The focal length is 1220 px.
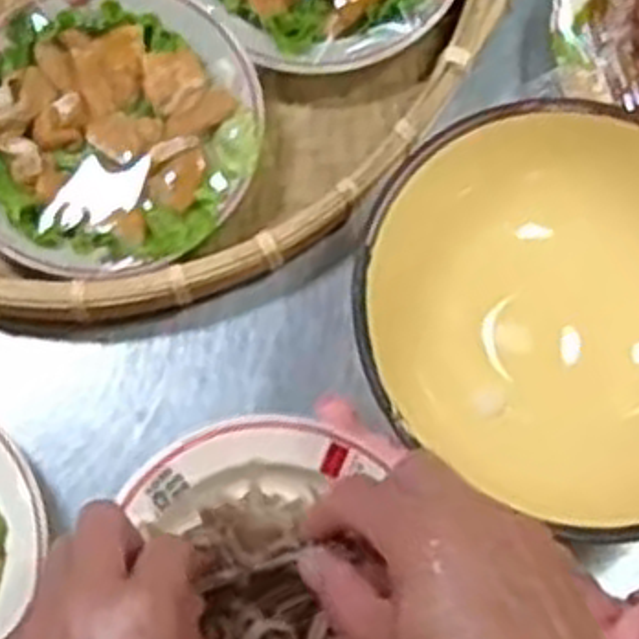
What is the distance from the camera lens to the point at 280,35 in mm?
574

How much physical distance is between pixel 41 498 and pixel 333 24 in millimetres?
256

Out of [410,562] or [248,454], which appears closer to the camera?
[410,562]

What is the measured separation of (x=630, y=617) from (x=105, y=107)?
1.037 ft

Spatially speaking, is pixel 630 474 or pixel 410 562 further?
pixel 630 474

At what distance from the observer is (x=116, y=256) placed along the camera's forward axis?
0.546 metres

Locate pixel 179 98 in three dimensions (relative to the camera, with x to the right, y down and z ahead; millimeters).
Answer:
(-65, -103, 562)

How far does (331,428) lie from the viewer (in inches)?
20.93

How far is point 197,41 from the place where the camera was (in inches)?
22.29

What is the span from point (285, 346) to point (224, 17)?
15.7 cm

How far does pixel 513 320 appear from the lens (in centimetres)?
54.2

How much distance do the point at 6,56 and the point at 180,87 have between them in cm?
8.5

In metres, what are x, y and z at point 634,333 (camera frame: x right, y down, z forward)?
(0.132, 0.004, 0.541)

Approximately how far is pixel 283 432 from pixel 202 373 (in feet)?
0.175

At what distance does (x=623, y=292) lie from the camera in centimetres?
53.8

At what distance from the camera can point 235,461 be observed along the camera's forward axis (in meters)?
0.530

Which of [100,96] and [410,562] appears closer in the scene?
[410,562]

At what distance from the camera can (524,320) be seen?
1.775ft

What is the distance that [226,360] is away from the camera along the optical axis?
22.32 inches

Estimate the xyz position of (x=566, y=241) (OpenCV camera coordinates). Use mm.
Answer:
(105, -34, 536)

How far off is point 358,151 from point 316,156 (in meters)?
0.021
